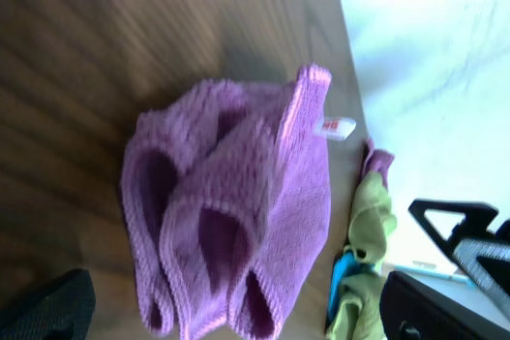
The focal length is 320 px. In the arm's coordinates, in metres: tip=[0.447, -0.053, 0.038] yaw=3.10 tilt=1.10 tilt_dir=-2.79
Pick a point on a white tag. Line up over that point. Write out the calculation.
White tag: pixel (330, 129)
Spot straight below the gripper: (114, 254)
Offset right in the picture ≈ 0.096 m
Offset up in the picture ≈ 0.051 m
Picture right, in the arm's axes = (cos(yaw), sin(yaw)) = (cos(3.10), sin(3.10)) = (-0.999, 0.042)
Picture up, in the arm's axes = (-sin(yaw), cos(yaw)) = (-0.042, -0.999)
Move = offset right × picture right + offset up × picture up = 0.096 × (-0.999, 0.042) + 0.051 × (-0.042, -0.999) = (-0.098, -0.047) m
Target = tip + move = (0.447, -0.053) + (-0.098, -0.047) = (0.349, -0.100) m
Length of the move = √((-0.098)² + (-0.047)²) = 0.109 m
Lined up to begin with (within 0.02 m)? 0.109 ≥ 0.02, so no
